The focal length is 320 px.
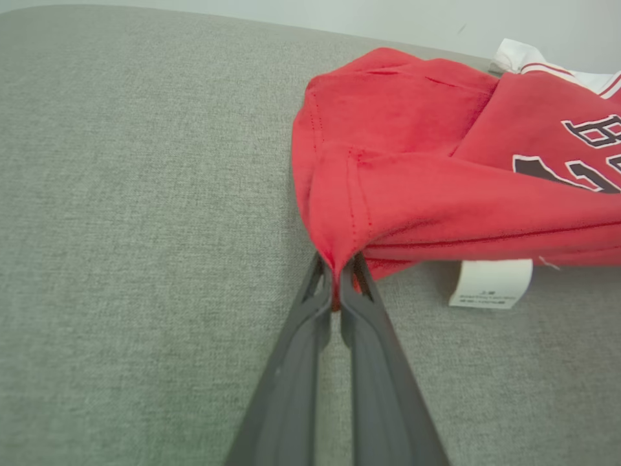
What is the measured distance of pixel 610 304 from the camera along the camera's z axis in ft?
0.447

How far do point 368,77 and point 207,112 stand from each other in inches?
3.89

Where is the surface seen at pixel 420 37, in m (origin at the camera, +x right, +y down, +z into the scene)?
(0.184, -0.325, 0.519)

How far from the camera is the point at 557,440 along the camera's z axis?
0.335 ft

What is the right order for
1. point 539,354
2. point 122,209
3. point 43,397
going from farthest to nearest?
point 122,209 > point 539,354 > point 43,397

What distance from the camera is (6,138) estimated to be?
16.2cm

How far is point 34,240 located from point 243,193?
0.084 metres

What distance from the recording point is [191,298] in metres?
0.120

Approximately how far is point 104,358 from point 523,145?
228mm

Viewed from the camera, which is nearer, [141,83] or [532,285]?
[532,285]

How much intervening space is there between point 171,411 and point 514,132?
0.218 metres

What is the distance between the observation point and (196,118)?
182mm

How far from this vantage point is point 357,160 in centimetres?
13.5

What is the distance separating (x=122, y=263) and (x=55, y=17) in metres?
0.277

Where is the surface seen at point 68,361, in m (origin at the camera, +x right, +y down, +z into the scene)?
(-0.079, 0.042, 0.104)

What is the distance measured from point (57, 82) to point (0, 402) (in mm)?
187

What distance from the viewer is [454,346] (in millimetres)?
118

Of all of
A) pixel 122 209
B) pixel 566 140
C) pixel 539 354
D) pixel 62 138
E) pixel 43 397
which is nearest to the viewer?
pixel 43 397

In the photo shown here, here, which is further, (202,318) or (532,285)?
(532,285)

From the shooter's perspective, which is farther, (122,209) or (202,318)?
(122,209)

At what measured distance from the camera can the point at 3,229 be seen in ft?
0.427

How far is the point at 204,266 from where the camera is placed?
12.8 centimetres

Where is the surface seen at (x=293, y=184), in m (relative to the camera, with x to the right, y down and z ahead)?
(-0.008, -0.024, 0.157)
